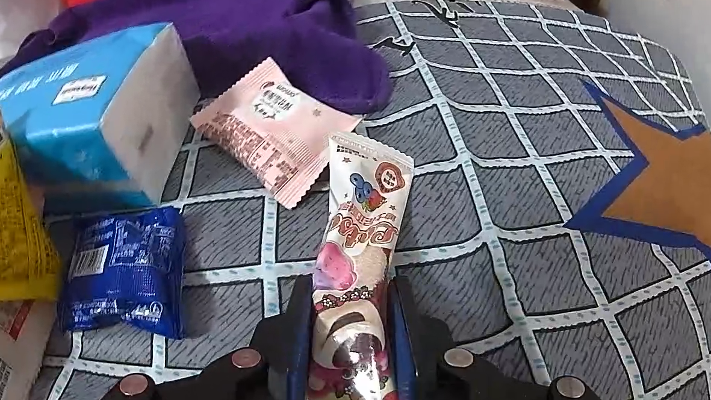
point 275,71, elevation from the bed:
2 cm
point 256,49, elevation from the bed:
3 cm
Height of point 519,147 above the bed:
0 cm
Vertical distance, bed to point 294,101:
2 cm
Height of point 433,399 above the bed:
3 cm
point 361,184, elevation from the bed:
2 cm
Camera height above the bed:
11 cm
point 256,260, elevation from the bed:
0 cm
